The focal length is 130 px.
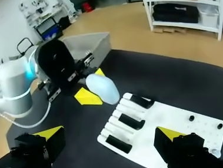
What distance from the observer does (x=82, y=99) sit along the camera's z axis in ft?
0.64

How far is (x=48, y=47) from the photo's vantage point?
0.21m

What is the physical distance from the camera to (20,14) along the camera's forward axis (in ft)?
8.71

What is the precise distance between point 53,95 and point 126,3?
4.08m

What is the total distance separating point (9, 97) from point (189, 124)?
1.516 feet

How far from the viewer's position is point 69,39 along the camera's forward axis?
0.65 metres

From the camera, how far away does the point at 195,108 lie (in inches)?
10.10

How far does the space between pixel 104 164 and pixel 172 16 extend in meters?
1.98

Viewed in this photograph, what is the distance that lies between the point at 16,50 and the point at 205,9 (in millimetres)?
4638

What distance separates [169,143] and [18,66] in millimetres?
358

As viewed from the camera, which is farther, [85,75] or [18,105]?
[18,105]

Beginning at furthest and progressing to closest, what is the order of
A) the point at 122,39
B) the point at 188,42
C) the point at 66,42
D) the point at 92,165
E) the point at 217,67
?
the point at 122,39, the point at 188,42, the point at 66,42, the point at 217,67, the point at 92,165

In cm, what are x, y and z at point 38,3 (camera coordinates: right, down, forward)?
(-245.7, -269.8, 298.4)

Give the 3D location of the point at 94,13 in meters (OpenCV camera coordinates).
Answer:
(-0.575, -2.317, 3.639)

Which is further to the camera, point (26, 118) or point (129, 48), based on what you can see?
point (129, 48)

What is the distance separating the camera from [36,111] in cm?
47.3

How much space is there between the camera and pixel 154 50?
155.6cm

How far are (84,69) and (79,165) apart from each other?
250 mm

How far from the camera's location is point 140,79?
1.244 ft

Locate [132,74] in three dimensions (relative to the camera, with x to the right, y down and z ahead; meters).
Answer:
(0.069, -0.031, 0.404)

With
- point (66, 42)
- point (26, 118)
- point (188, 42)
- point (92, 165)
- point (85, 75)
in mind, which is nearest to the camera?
point (85, 75)

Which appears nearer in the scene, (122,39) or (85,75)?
(85,75)

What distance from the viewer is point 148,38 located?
5.791ft
